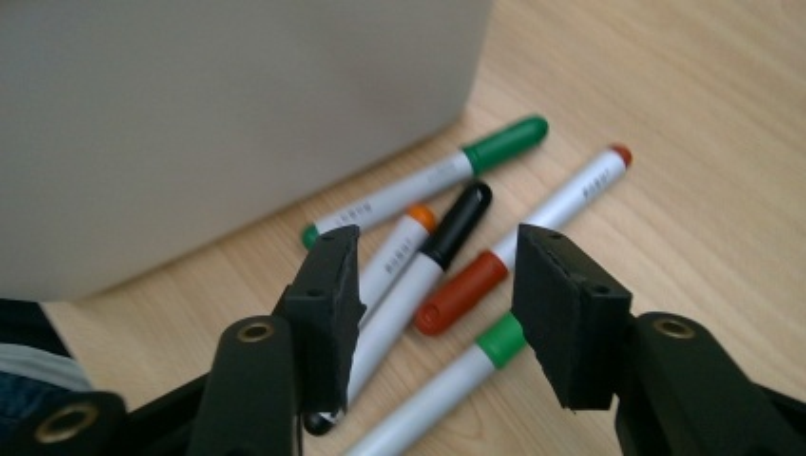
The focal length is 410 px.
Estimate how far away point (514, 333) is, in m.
0.175
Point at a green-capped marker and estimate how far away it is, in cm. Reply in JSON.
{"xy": [521, 135], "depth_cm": 20.3}
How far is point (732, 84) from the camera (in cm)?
22.4
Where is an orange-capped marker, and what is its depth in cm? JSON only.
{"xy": [457, 297], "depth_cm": 18.0}
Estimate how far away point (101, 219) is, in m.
0.141
